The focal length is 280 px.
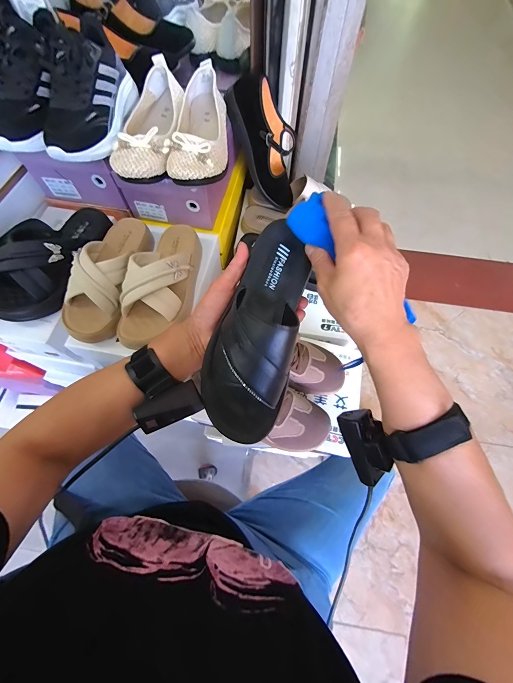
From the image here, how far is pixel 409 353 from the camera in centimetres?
23.5

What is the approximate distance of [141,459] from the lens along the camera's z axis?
1.857 ft

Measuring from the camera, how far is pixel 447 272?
52.61 inches

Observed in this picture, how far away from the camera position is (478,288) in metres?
1.297

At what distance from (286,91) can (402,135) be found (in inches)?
69.89

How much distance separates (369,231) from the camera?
258 millimetres

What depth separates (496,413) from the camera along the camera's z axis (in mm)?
1070

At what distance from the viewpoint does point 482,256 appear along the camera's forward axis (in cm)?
133.4

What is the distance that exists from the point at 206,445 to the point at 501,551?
87.6 cm

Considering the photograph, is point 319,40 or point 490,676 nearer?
point 490,676

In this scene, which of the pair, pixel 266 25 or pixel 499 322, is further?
pixel 499 322

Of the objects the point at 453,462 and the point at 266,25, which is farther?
the point at 266,25

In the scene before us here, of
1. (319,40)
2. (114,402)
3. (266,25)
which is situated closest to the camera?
(114,402)

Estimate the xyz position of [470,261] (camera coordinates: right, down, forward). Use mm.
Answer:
(1010, -380, 1326)

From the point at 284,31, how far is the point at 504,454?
4.397 feet

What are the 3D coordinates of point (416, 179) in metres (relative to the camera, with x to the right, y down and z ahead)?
(0.899, -0.908, 1.575)

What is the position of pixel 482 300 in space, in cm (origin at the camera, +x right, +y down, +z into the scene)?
(103.9, -18.9, 129.2)

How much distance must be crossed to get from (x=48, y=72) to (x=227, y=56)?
0.372 meters

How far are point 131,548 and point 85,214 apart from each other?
0.541m

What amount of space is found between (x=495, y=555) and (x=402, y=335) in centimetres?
17.1

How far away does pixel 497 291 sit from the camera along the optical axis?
1285mm

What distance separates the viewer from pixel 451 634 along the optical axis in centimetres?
19.2

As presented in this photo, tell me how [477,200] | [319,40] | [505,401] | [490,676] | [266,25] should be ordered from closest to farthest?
1. [490,676]
2. [266,25]
3. [319,40]
4. [505,401]
5. [477,200]
